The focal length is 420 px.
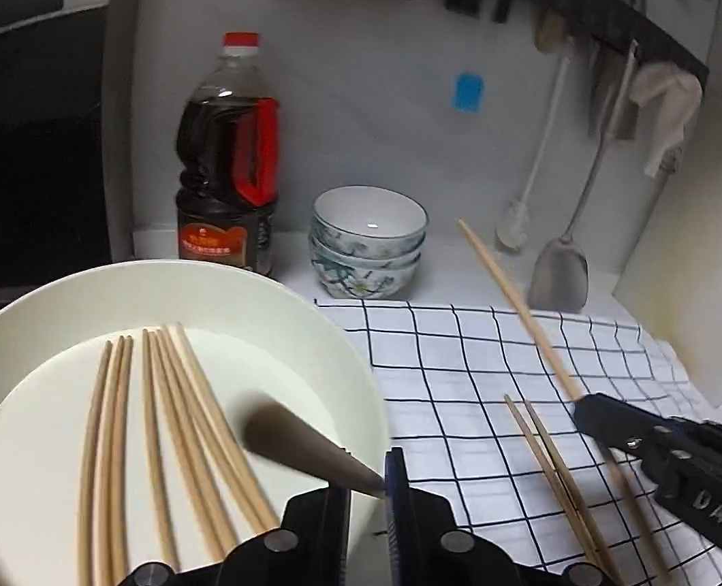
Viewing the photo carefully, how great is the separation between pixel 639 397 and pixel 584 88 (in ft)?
1.26

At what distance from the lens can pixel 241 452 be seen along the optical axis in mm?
233

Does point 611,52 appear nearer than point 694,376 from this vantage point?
Yes

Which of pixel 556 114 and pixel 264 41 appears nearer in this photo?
pixel 264 41

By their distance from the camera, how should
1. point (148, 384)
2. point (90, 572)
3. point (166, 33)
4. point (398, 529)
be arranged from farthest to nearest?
point (166, 33), point (148, 384), point (90, 572), point (398, 529)

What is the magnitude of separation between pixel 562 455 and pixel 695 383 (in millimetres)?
327

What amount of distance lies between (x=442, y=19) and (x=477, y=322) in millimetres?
337

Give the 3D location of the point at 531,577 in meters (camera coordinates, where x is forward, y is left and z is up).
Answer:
(0.063, -0.034, -0.055)

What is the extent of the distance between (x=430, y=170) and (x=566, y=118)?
0.637ft

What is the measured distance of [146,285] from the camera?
29.9 cm

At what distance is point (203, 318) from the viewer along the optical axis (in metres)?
0.32

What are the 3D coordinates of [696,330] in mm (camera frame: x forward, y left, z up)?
(448, -471, -32)

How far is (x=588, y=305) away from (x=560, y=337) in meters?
0.18

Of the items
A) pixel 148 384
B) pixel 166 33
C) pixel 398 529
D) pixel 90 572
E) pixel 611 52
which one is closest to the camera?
pixel 398 529

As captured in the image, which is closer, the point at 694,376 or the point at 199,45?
the point at 199,45

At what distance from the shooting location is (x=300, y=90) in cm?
40.6

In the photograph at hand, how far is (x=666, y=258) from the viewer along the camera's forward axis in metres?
0.51

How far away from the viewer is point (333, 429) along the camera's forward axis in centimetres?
26.3

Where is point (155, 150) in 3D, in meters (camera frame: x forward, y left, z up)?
(0.405, 0.225, 0.166)

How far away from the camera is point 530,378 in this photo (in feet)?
1.26

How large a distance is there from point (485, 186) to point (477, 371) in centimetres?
24.5

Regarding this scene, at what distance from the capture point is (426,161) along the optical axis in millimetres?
472

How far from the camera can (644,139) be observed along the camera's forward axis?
0.48 metres
